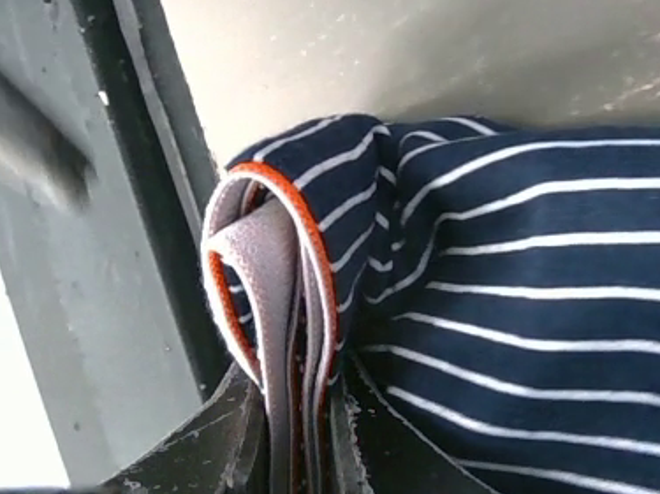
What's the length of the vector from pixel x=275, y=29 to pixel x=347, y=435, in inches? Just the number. 4
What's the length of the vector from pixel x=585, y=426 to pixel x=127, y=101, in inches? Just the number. 6
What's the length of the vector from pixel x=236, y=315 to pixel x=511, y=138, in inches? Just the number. 2
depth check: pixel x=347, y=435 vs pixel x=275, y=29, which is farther pixel x=275, y=29
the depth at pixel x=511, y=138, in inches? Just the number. 4
